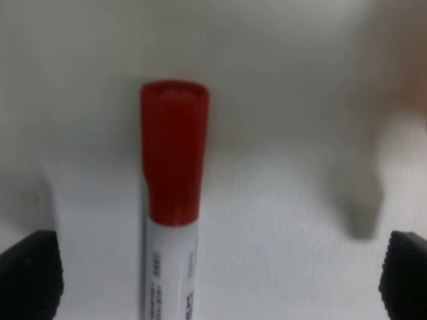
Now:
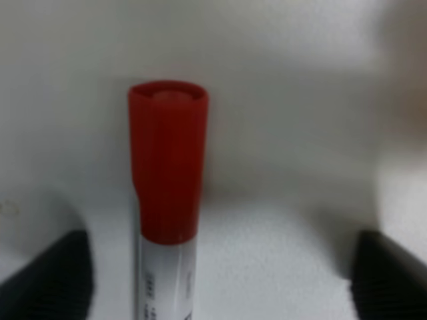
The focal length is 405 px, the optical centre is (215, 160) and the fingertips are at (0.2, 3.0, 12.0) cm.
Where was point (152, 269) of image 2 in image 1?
[159, 249]
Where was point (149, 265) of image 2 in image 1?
[156, 246]
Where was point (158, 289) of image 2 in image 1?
[164, 268]
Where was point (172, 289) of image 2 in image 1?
[176, 268]
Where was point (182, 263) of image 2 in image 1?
[185, 243]
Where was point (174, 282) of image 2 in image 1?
[178, 261]
